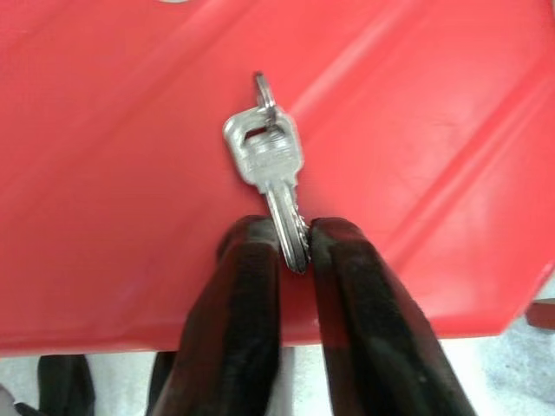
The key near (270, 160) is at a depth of 103 millimetres.
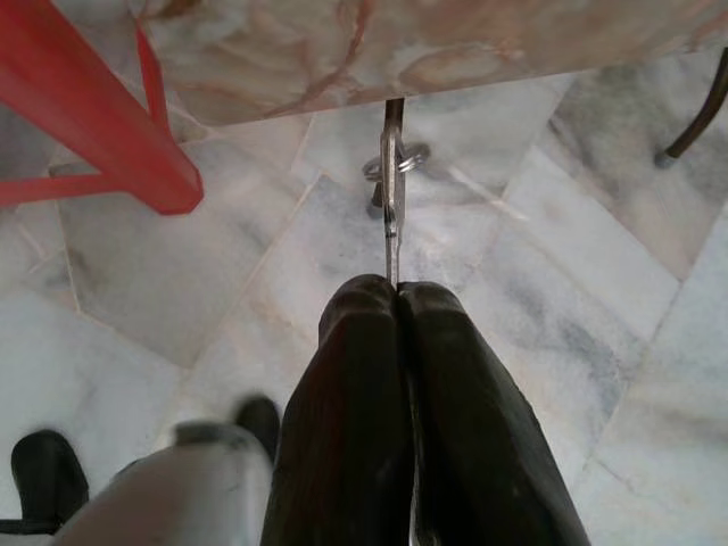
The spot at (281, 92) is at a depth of 383 millimetres.
